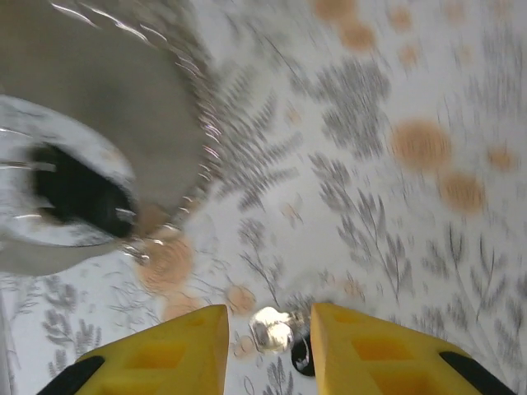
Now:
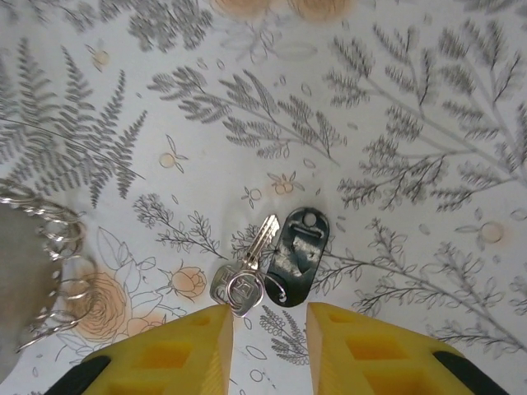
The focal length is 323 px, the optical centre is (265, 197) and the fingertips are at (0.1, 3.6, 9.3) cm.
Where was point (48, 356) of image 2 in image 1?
[102, 269]
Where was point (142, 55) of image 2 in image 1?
[319, 135]
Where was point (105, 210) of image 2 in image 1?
[220, 207]
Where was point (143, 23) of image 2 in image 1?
[335, 117]
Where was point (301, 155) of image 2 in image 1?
[378, 278]
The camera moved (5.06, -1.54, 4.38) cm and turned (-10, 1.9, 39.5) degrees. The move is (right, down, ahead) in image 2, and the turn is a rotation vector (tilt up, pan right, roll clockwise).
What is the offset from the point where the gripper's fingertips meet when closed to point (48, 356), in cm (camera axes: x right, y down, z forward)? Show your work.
Match in image 1: (102, 269)
Lens distortion: small
Without the rotation = (102, 269) rotated by (10, -1.9, -39.5) degrees = (160, 303)
Disparity in x = 160 − 48 = 112 px
Pixels from centre = 160 − 265 = -105 px
Depth = (focal length × move right − pixels from centre × move ahead) / disparity = (323 × 5.06 − (-105) × 4.38) / 112 = (1634.38 − (-459.9)) / 112 = 2094.28 / 112 = 18.7 cm
Right of the camera ≈ -12.8 cm
Down from the camera ≈ 9.4 cm
Offset = (right, down, depth) − fingertips = (-12.8, 9.4, 18.7) − (0.1, 3.6, 9.3) = (-12.9, 5.8, 9.4) cm
Would closing now pinch that exact spot? no
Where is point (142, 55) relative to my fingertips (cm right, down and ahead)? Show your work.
Match in image 1: (319, 135)
Lens distortion: small
Without the rotation = (319, 135) rotated by (10, -1.9, -39.5) degrees = (238, 60)
Disparity in x = 238 − 142 = 96 px
Pixels from centre = 238 − 265 = -27 px
Depth = (focal length × move right − pixels from centre × move ahead) / disparity = (323 × 5.06 − (-27) × 4.38) / 96 = (1634.38 − (-118.26)) / 96 = 1752.64 / 96 = 18.3 cm
Right of the camera ≈ -7.1 cm
Down from the camera ≈ -8.1 cm
Offset = (right, down, depth) − fingertips = (-7.1, -8.1, 18.3) − (0.1, 3.6, 9.3) = (-7.2, -11.7, 9.0) cm
Would closing now pinch that exact spot? no
